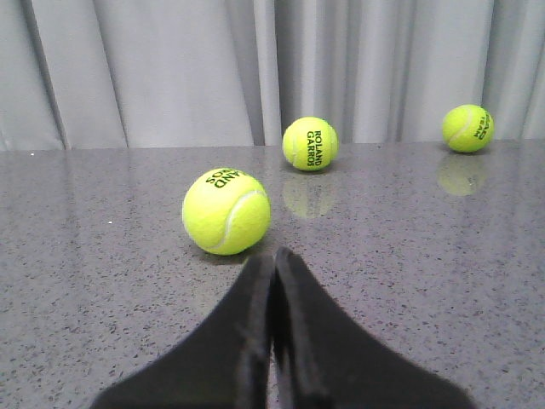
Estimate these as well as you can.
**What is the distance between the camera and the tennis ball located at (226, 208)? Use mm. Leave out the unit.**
301

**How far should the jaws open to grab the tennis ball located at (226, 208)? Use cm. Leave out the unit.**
7

